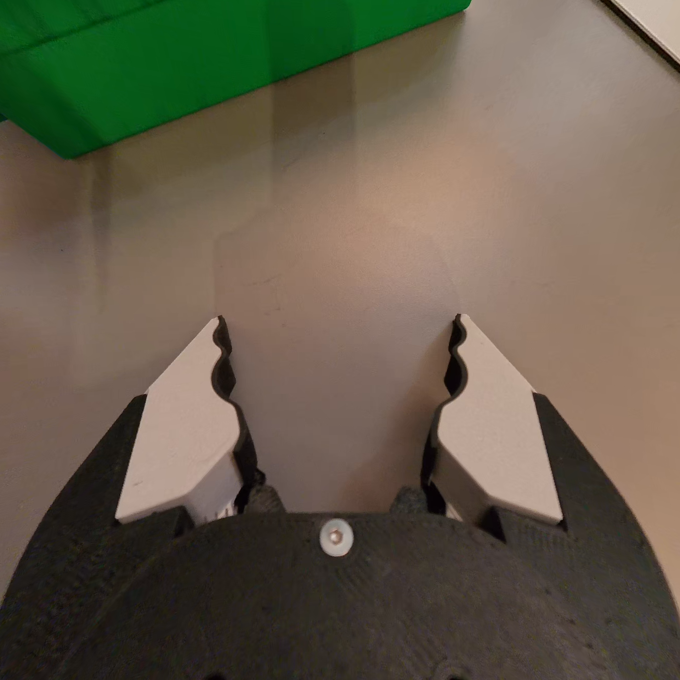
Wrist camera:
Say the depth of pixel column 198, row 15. 13.0 cm
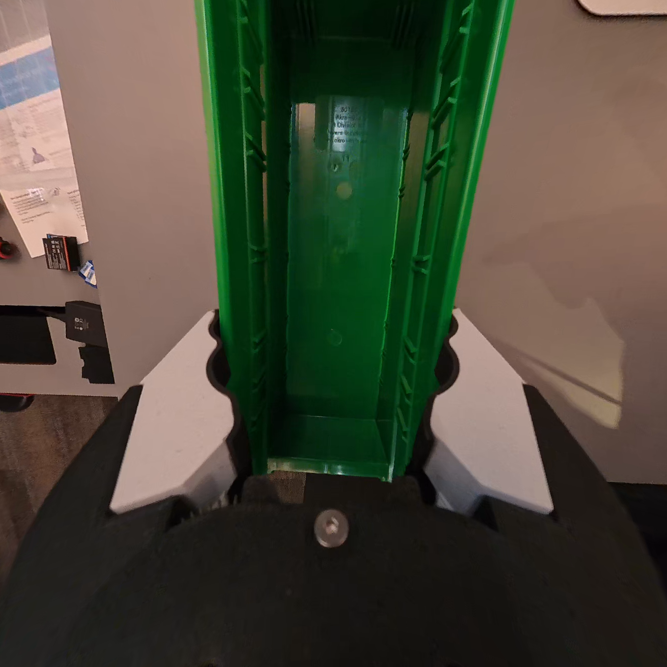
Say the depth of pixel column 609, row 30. 23.5 cm
